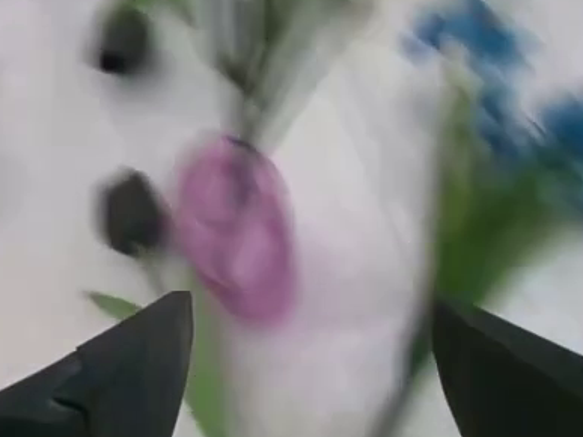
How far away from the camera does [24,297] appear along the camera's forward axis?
10.06 inches

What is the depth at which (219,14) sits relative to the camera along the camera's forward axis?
0.323 meters

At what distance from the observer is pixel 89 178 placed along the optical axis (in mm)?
282

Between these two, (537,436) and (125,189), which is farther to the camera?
(125,189)

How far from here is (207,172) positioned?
0.665 feet

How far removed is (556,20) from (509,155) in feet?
0.346

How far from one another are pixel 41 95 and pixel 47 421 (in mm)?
315

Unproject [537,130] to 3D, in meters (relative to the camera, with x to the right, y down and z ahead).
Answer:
(0.127, -0.046, 0.257)

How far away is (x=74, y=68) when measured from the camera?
0.319 metres

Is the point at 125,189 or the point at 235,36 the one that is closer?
the point at 125,189

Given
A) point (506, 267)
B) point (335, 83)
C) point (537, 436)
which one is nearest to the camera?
point (537, 436)

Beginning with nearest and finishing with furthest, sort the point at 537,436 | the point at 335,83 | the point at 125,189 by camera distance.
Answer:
1. the point at 537,436
2. the point at 125,189
3. the point at 335,83

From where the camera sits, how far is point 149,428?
0.250 feet

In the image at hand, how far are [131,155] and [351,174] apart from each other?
0.129 metres

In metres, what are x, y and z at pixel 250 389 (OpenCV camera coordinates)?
(-0.019, 0.080, 0.225)

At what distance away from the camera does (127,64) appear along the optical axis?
0.290 meters

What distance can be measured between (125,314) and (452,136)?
193mm

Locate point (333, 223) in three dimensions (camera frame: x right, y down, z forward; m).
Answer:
(0.021, 0.003, 0.254)

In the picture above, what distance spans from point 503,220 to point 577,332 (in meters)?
0.059

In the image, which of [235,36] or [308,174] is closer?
[308,174]

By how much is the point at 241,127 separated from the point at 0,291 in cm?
16.3

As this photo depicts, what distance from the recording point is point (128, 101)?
0.989 ft

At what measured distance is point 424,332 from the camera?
224 millimetres
